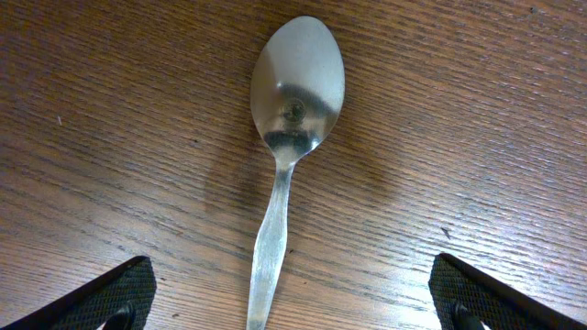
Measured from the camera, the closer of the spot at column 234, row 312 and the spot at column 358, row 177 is the spot at column 358, row 177.
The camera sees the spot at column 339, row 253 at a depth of 11.9cm.
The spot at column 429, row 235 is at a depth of 11.5cm.
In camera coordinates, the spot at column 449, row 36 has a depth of 9.2cm.
